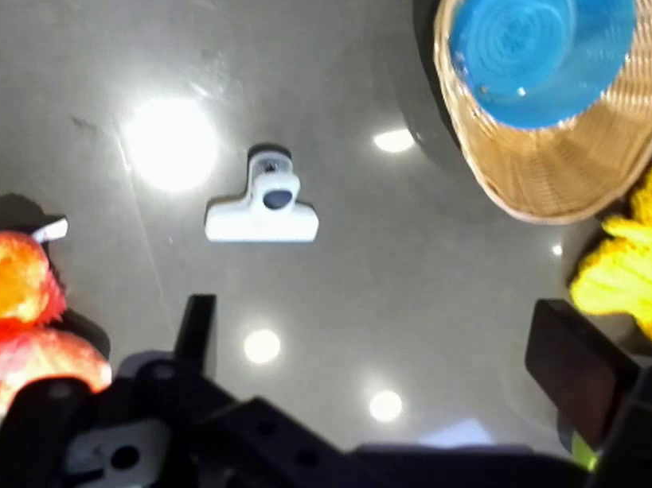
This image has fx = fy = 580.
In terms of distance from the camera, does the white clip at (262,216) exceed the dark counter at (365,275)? no
